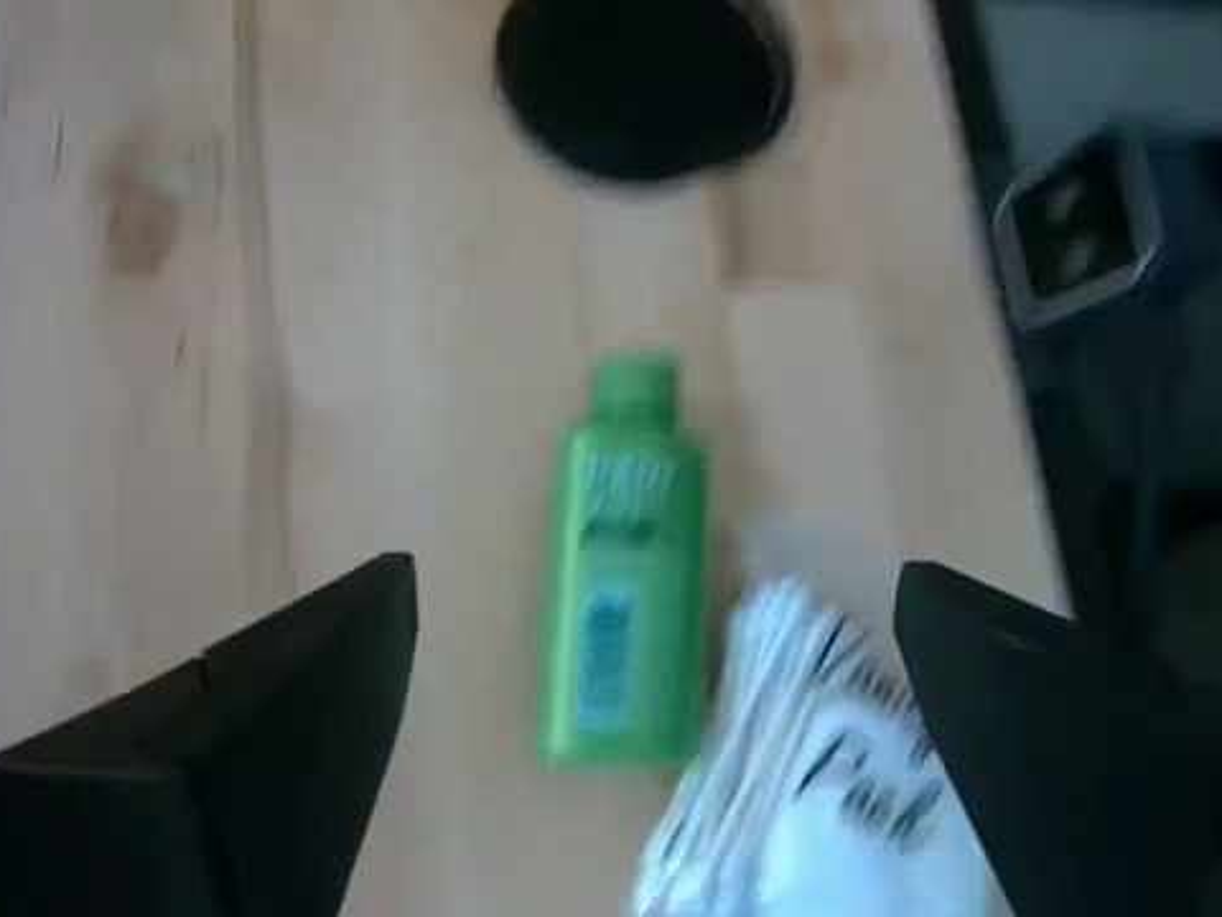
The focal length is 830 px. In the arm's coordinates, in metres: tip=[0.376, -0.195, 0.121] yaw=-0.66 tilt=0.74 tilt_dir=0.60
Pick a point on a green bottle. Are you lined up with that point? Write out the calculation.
Green bottle: pixel (625, 604)
Spot straight below the gripper: (514, 683)
Gap right in the picture ≈ 0.020 m
Gap up in the picture ≈ 0.015 m
Picture right, in the arm's axes = (cos(yaw), sin(yaw)) = (cos(-0.66), sin(-0.66)) = (0.790, -0.613)
Picture up, in the arm's axes = (-sin(yaw), cos(yaw)) = (0.613, 0.790)
Move = gap right × picture right + gap up × picture up = 0.020 × (0.790, -0.613) + 0.015 × (0.613, 0.790) = (0.025, 0.000) m
Goal = tip + move = (0.376, -0.195) + (0.025, 0.000) = (0.401, -0.195) m
Distance to move = √(0.025² + 0.000²) = 0.025 m
Lined up (within 0.02 m)? 0.025 ≥ 0.02, so no
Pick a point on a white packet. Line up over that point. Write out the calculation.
White packet: pixel (821, 762)
Spot straight below the gripper: (514, 683)
Gap right in the picture ≈ 0.068 m
Gap up in the picture ≈ -0.019 m
Picture right, in the arm's axes = (cos(yaw), sin(yaw)) = (cos(-0.66), sin(-0.66)) = (0.790, -0.613)
Picture up, in the arm's axes = (-sin(yaw), cos(yaw)) = (0.613, 0.790)
Move = gap right × picture right + gap up × picture up = 0.068 × (0.790, -0.613) + (-0.019) × (0.613, 0.790) = (0.042, -0.057) m
Goal = tip + move = (0.376, -0.195) + (0.042, -0.057) = (0.418, -0.252) m
Distance to move = √(0.042² + (-0.057)²) = 0.071 m
Lined up already (within 0.02 m)? 0.071 ≥ 0.02, so no
